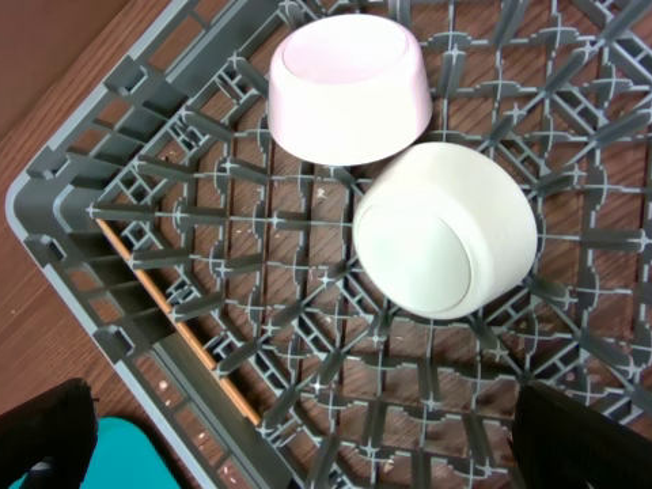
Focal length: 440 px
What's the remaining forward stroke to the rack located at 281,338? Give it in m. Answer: 0.251 metres.
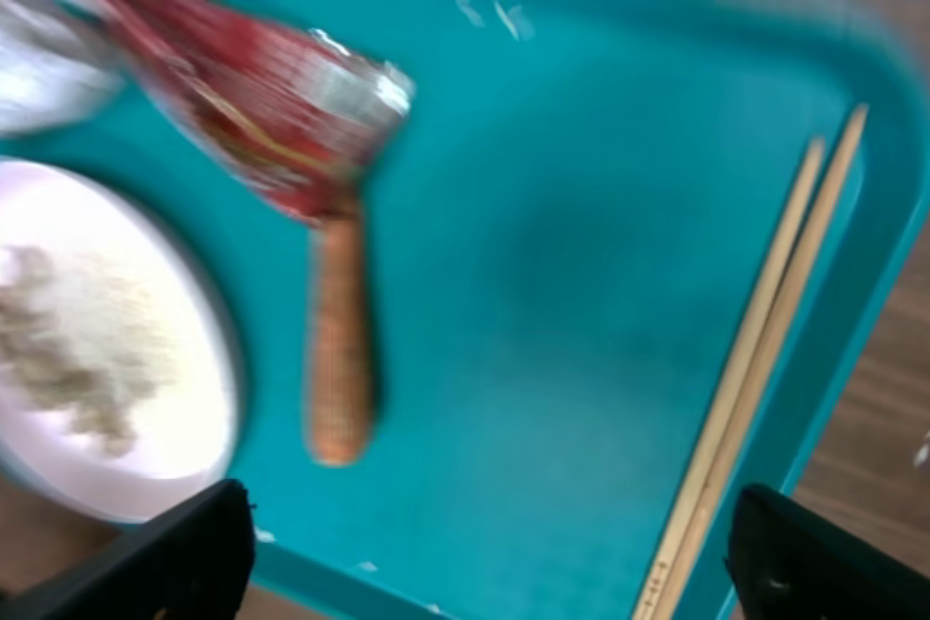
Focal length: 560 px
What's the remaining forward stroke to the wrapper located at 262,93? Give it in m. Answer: 0.145 metres.
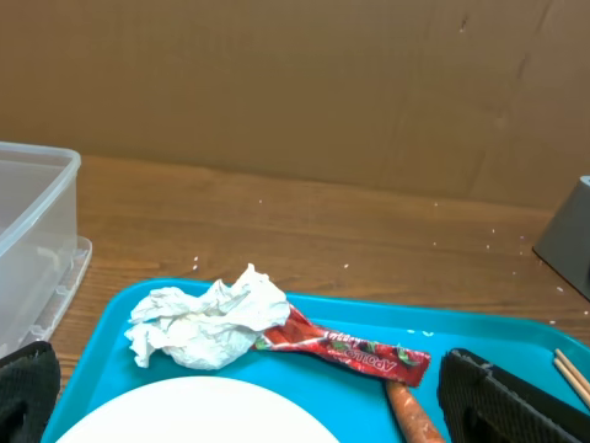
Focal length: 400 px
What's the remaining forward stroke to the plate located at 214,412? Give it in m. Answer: 0.098 metres.
